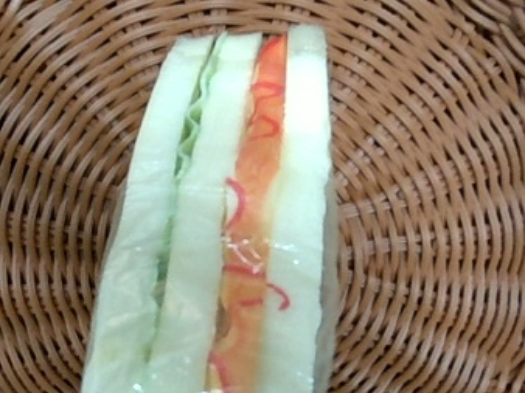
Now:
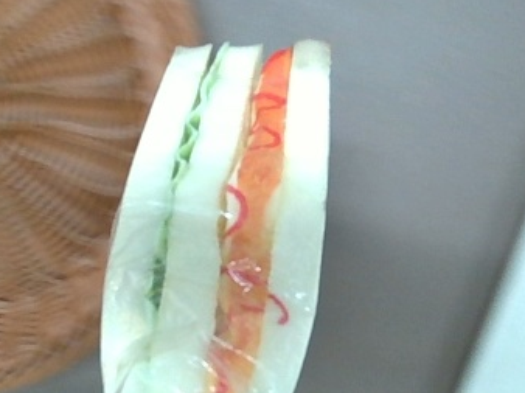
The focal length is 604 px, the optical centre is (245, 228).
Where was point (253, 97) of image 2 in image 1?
moved
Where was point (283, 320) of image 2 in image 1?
moved
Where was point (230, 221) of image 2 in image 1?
moved
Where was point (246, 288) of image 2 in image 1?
moved
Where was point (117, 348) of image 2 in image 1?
moved
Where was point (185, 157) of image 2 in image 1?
moved
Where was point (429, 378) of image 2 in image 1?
out of view
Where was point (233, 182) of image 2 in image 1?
moved
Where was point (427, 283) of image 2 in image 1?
out of view
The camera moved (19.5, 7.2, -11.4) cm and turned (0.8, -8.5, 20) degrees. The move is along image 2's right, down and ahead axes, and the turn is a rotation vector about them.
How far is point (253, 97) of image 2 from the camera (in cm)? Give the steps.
Same point in image 1: it moved, so can't triangulate
Depth by eye ≈ 16.2 cm
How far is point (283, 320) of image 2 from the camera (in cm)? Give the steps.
Same point in image 1: it moved, so can't triangulate
Depth by eye ≈ 13.2 cm
